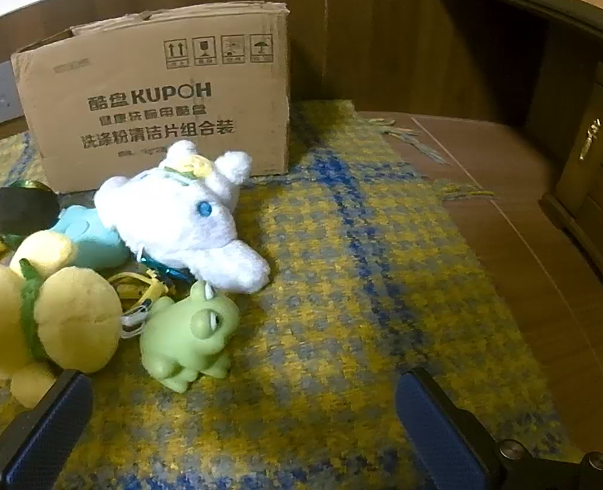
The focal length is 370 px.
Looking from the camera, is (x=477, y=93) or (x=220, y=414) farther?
(x=477, y=93)

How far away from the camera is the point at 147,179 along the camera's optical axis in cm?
21.1

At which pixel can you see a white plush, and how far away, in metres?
[179,220], 0.198 metres

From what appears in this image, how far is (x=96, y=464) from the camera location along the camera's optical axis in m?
0.14

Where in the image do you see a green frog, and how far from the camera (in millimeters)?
[191, 333], 168 millimeters

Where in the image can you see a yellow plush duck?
(31, 321)

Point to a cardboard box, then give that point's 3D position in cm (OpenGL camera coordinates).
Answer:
[156,101], at (-11.2, 11.6, -26.0)

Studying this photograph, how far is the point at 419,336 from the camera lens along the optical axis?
0.21 meters

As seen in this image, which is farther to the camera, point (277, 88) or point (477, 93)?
point (477, 93)

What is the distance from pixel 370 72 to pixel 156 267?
1.329 ft

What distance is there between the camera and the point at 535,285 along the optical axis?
270 millimetres

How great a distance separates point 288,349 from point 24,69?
296 millimetres

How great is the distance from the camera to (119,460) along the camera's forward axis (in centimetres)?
14.2

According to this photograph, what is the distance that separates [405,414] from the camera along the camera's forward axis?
9.8cm

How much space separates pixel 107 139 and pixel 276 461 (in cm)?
27.6

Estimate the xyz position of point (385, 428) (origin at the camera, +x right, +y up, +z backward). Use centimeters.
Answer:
(4.6, -9.2, -16.9)

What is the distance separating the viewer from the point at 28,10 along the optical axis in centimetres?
28.7

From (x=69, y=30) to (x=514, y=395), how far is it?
524 millimetres

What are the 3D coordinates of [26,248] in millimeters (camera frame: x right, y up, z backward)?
(-161, 0, -173)

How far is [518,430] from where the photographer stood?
0.542ft

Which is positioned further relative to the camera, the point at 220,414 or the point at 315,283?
the point at 315,283
